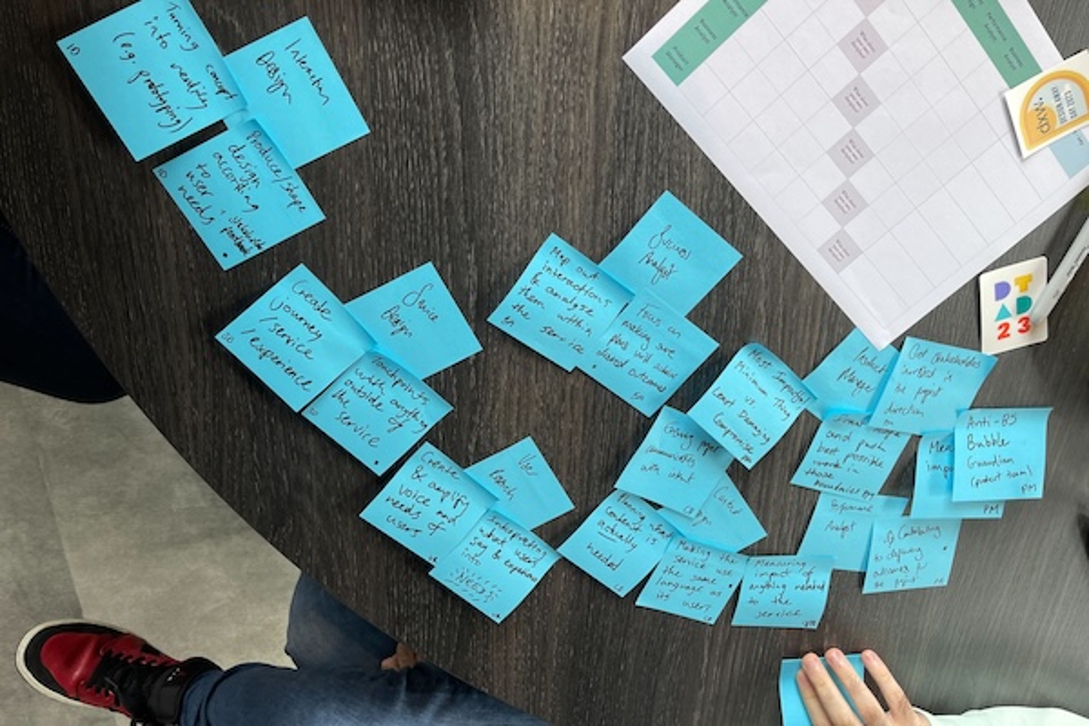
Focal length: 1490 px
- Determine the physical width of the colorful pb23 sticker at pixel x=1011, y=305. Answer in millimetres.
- 52 mm
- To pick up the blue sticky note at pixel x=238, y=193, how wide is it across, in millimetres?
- 83 mm
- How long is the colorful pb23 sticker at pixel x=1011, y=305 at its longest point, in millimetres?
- 73 mm
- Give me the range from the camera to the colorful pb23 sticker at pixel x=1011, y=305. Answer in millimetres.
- 1107 mm
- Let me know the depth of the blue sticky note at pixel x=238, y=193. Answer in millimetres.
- 967 mm
